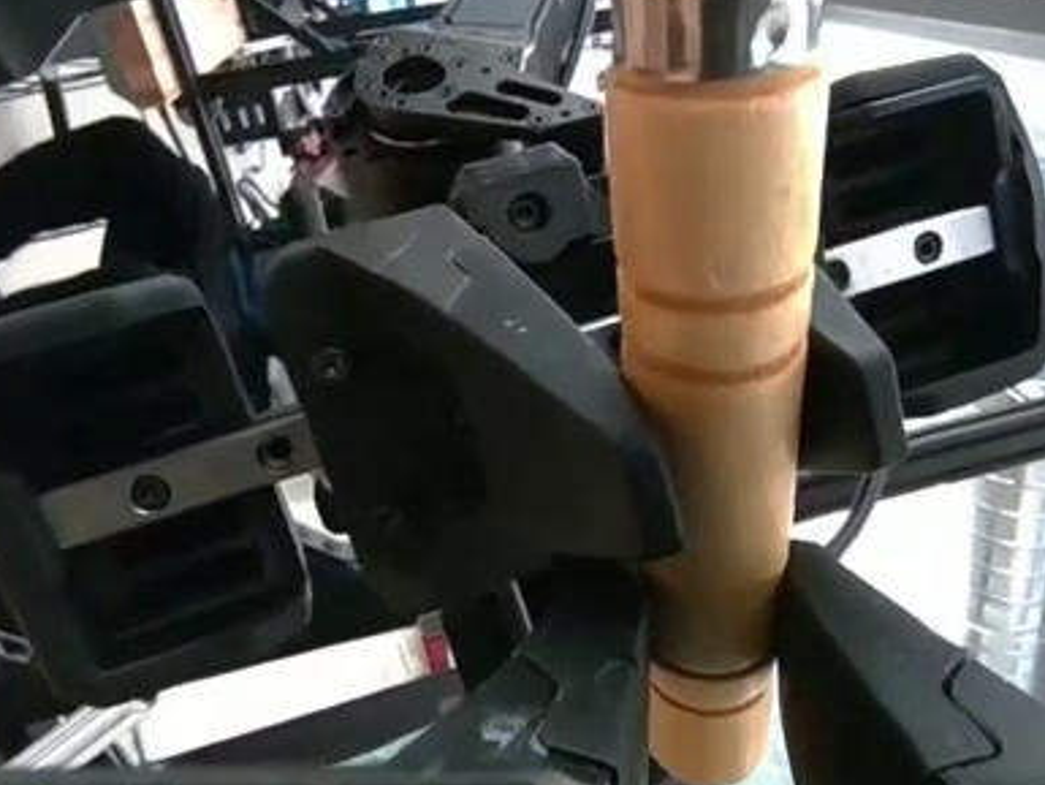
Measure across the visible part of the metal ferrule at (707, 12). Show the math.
Real size ≈ 1.7 cm
Edges: (614, 12), (821, 12)
Size in pixels = 821 - 614 = 207 px
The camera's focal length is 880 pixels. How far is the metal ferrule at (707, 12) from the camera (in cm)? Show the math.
Depth = focal length · real size / size in pixels = 880 · 1.7 / 207 = 7.2 cm
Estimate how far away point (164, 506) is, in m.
0.147
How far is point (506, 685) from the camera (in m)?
0.068
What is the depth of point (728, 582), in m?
0.095
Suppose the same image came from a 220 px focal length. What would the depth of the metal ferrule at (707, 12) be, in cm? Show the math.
Depth = focal length · real size / size in pixels = 220 · 1.7 / 207 = 1.8 cm
